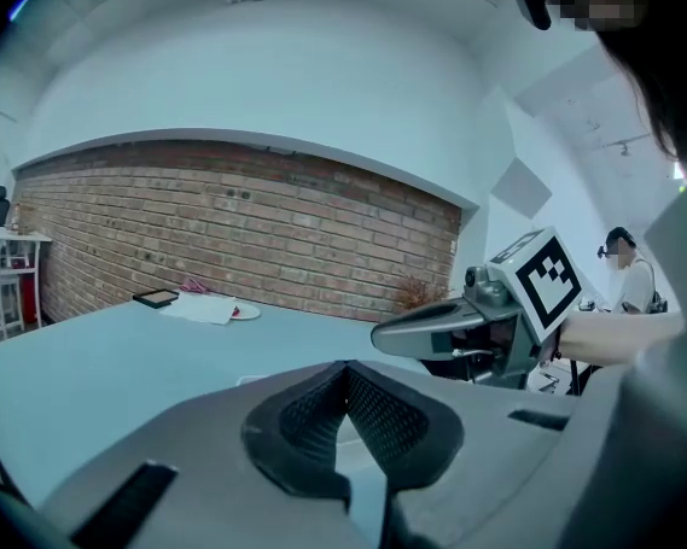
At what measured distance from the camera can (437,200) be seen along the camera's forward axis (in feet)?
2.811

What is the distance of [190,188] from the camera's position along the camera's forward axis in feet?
2.094

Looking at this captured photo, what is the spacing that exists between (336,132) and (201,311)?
79.8 cm

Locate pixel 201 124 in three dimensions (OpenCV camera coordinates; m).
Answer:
(-0.587, -0.619, 0.504)

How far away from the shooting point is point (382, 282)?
2.737ft

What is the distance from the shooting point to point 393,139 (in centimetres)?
65.4

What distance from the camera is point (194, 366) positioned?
0.253 meters

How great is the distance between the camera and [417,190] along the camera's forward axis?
80.3 cm

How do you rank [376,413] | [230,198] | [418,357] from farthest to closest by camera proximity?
[230,198] → [418,357] → [376,413]

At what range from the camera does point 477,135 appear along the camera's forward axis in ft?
2.428

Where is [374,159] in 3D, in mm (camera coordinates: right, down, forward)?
(125, -455, 648)

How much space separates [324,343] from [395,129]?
0.884 metres

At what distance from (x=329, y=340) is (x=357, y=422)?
17.93 inches

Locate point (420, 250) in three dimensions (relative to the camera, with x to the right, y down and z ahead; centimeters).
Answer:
(38.2, -11.9, 86.0)

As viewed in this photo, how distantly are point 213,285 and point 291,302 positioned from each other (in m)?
0.358

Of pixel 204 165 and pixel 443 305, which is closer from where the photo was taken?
pixel 443 305

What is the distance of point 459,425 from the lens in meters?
0.043

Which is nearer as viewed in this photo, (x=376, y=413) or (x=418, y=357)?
(x=376, y=413)

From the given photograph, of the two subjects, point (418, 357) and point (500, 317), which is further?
point (418, 357)

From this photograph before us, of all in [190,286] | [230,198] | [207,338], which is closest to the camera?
[207,338]

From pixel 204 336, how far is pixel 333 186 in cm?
72.9

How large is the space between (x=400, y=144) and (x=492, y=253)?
0.648 meters

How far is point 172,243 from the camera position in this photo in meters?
0.642
